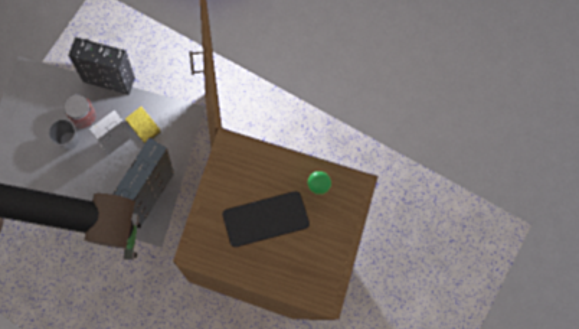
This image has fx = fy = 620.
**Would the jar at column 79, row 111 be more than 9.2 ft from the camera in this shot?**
No

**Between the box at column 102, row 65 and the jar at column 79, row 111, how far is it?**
Just about 0.5 ft.

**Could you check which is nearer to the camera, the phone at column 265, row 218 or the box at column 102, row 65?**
The phone, I think.

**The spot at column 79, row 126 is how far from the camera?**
About 5.9 ft from the camera.

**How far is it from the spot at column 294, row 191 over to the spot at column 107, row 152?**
Somewhere around 2.6 ft.

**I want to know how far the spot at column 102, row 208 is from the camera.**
I'd estimate 4.1 ft.

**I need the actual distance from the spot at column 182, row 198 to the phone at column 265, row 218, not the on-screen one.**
Roughly 2.2 ft.

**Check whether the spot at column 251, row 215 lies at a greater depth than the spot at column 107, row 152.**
No

